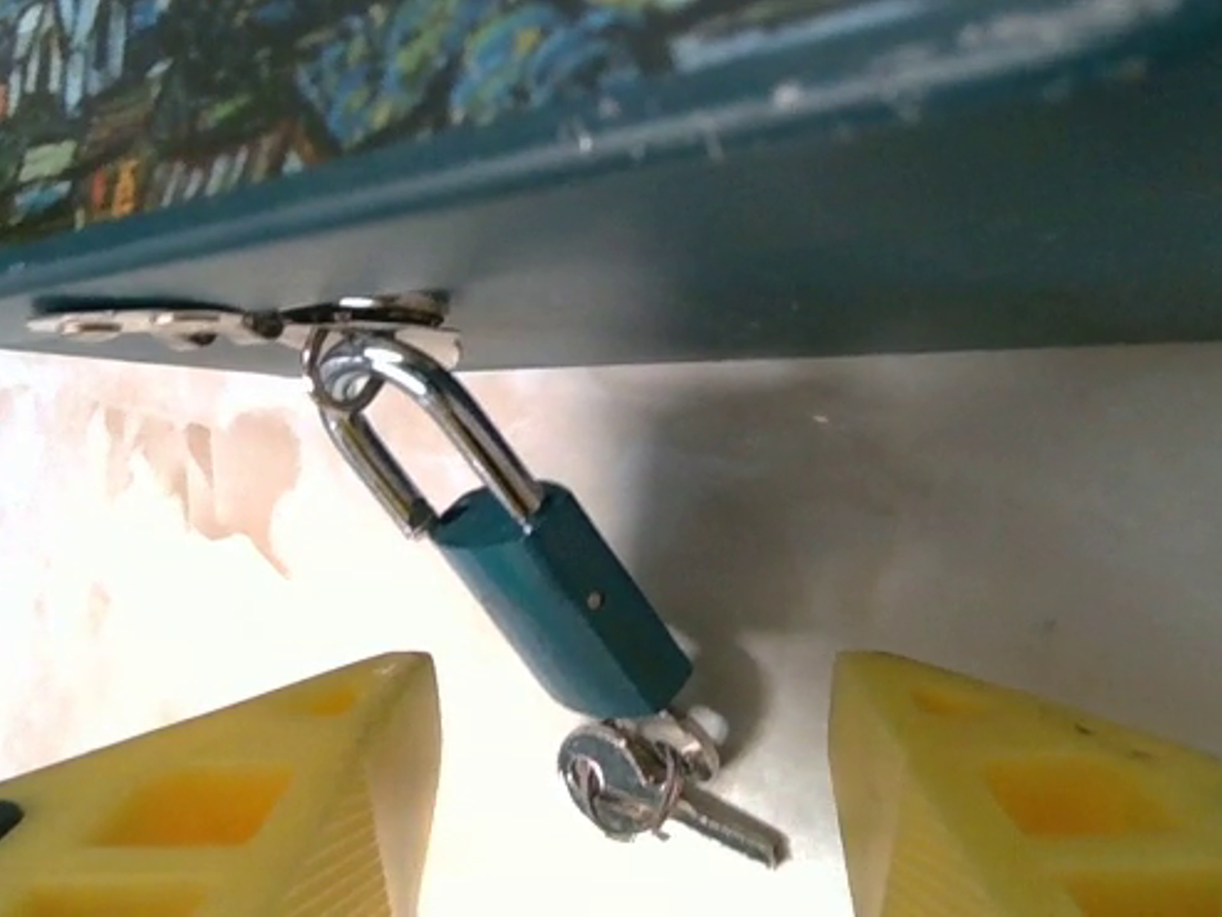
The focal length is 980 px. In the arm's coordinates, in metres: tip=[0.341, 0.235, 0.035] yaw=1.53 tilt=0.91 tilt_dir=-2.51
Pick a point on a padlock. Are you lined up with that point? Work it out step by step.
Padlock: at (521, 544)
Spot straight below the gripper: (694, 689)
Error right in the image: about -0.007 m
Error up in the image: about 0.015 m
Image right, in the arm's axes = (cos(yaw), sin(yaw)) = (cos(1.53), sin(1.53)) = (0.041, 0.999)
Image up, in the arm's axes = (-sin(yaw), cos(yaw)) = (-0.999, 0.041)
Move = error right * image right + error up * image up = -0.007 * (0.041, 0.999) + 0.015 * (-0.999, 0.041) = (-0.015, -0.006) m
Goal = tip + move = (0.341, 0.235) + (-0.015, -0.006) = (0.326, 0.229) m
Distance to move = sqrt((-0.015)^2 + (-0.006)^2) = 0.016 m
Lined up (within 0.02 m)? 0.016 < 0.02, so yes
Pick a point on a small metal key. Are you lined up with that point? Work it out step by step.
Small metal key: at (625, 781)
Spot straight below the gripper: (694, 689)
Error right in the image: about -0.014 m
Error up in the image: about -0.013 m
Image right, in the arm's axes = (cos(yaw), sin(yaw)) = (cos(1.53), sin(1.53)) = (0.041, 0.999)
Image up, in the arm's axes = (-sin(yaw), cos(yaw)) = (-0.999, 0.041)
Move = error right * image right + error up * image up = -0.014 * (0.041, 0.999) + (-0.013) * (-0.999, 0.041) = (0.012, -0.015) m
Goal = tip + move = (0.341, 0.235) + (0.012, -0.015) = (0.353, 0.220) m
Distance to move = sqrt(0.012^2 + (-0.015)^2) = 0.019 m
Lined up (within 0.02 m)? 0.019 < 0.02, so yes
